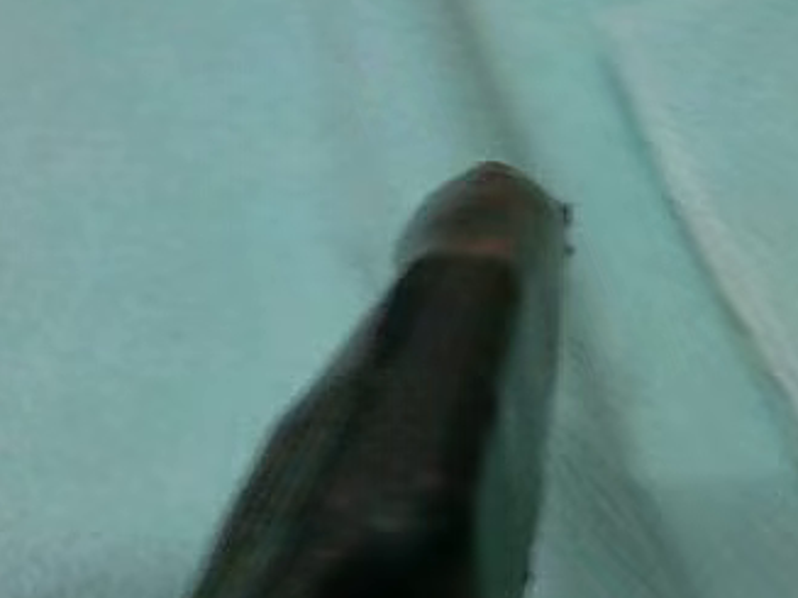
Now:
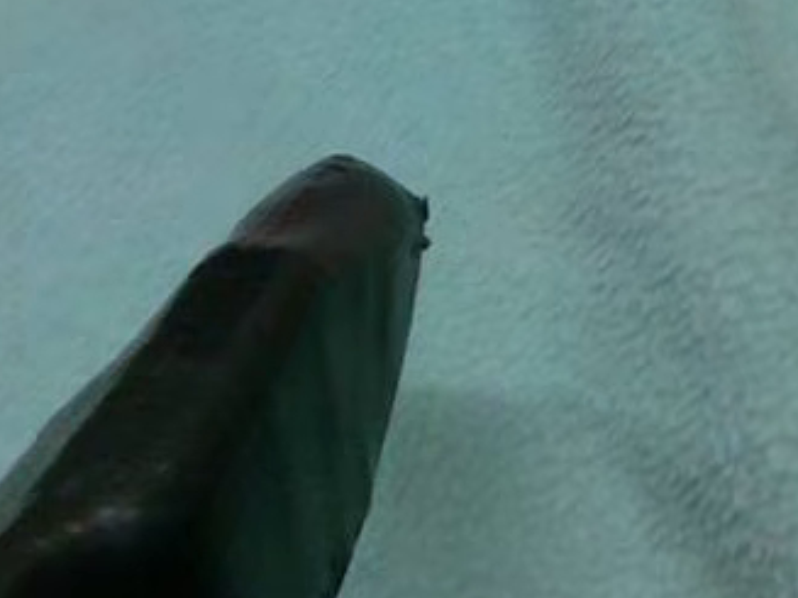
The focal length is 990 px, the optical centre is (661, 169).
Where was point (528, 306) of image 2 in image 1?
[307, 188]
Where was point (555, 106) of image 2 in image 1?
[329, 63]
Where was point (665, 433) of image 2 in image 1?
[389, 242]
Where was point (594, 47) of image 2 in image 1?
[354, 20]
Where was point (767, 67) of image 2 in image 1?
[468, 7]
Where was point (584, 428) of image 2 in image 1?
[340, 251]
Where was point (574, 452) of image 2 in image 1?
[334, 266]
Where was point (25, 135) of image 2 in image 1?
out of view
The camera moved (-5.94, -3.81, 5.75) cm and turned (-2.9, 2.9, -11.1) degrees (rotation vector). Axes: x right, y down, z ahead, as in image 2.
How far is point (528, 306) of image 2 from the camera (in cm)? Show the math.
In image 1: (307, 188)
Lens distortion: small
With the camera's turn undone = (307, 188) rotated by (2.9, -2.9, 11.1) degrees = (257, 63)
Parallax in x = 257 − 528 = -271 px
Pixels from centre = 257 − 661 = -404 px
Depth = (focal length × move right − pixels from centre × move ahead) ÷ parallax = (990 × (-5.94) − (-404) × 5.75) ÷ (-271) = (-5880.6 − (-2323)) ÷ (-271) = -3557.6 ÷ (-271) = 13.1 cm
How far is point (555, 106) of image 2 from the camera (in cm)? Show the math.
In image 1: (329, 63)
Lens distortion: small
With the camera's turn undone = (329, 63) rotated by (2.9, -2.9, 11.1) degrees = (302, -59)
Parallax in x = 302 − 555 = -253 px
Pixels from centre = 302 − 661 = -359 px
Depth = (focal length × move right − pixels from centre × move ahead) ÷ parallax = (990 × (-5.94) − (-359) × 5.75) ÷ (-253) = (-5880.6 − (-2064.25)) ÷ (-253) = -3816.35 ÷ (-253) = 15.1 cm
